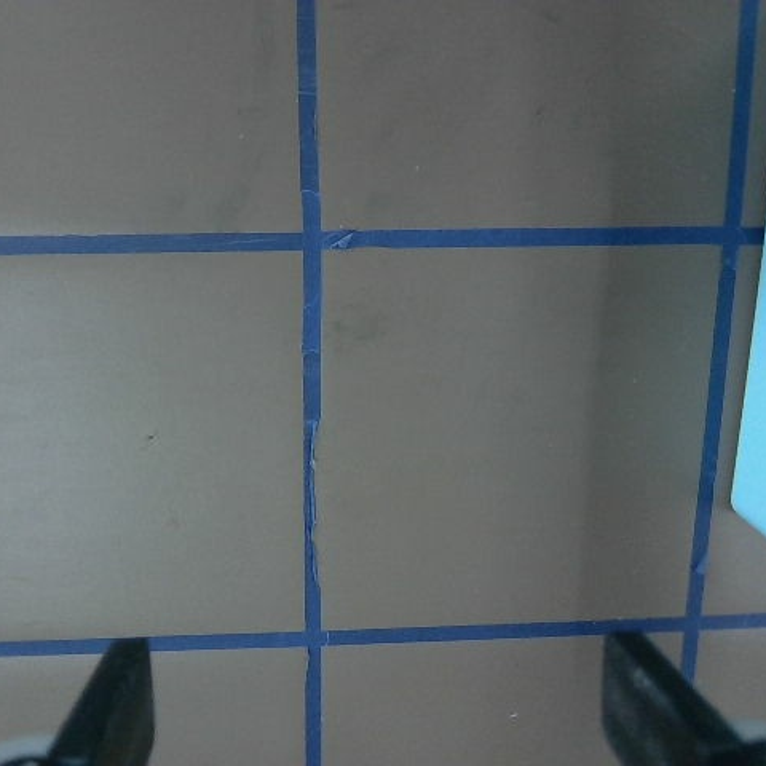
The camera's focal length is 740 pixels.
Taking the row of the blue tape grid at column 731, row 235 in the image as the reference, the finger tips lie below it.
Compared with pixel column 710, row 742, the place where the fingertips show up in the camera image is higher.
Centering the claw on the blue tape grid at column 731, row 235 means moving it 22.1 centimetres to the right and 11.2 centimetres up.
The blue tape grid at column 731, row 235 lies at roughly 41.7 centimetres from the camera.
